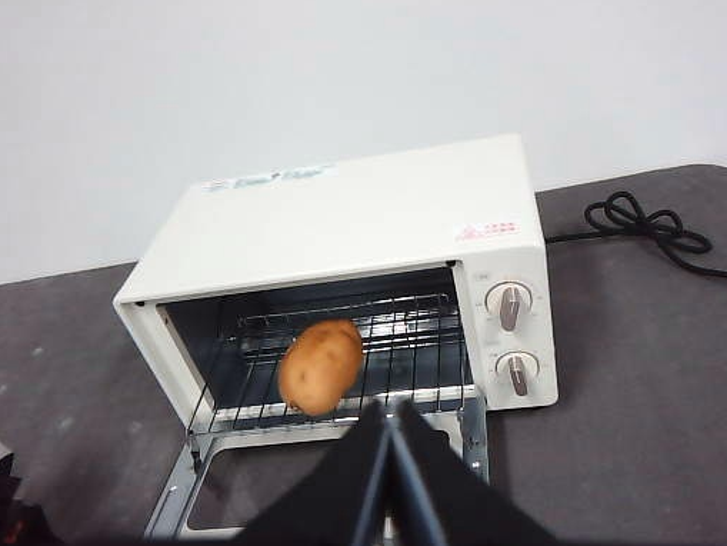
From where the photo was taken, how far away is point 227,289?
53.0cm

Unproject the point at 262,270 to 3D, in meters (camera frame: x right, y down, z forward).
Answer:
(-0.083, -0.002, 0.535)

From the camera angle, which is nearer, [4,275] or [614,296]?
[614,296]

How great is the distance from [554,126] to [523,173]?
0.352 metres

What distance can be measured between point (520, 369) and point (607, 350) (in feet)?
0.531

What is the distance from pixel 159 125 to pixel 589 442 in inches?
26.85

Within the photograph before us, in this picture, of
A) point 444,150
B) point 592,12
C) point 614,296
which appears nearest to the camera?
point 444,150

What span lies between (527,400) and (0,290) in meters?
0.868

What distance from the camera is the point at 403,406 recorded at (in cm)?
12.6

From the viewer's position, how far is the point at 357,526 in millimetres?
83

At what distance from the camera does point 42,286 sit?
1.031 meters

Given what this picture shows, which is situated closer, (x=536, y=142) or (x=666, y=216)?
(x=666, y=216)

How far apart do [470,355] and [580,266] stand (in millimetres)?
296

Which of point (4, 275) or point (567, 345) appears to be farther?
point (4, 275)

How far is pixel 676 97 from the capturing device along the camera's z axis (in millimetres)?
856

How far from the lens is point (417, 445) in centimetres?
10.6

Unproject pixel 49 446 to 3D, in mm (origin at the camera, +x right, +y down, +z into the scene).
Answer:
(-343, 190, 721)

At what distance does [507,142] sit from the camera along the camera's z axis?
2.088ft

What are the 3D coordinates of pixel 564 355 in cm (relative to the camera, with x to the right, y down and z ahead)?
(21.0, 8.6, 66.0)

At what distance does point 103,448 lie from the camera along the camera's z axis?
70.3cm

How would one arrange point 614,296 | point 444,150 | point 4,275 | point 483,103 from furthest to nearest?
point 4,275
point 483,103
point 614,296
point 444,150

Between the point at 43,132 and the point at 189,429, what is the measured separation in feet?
1.675

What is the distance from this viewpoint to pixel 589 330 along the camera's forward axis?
0.681m
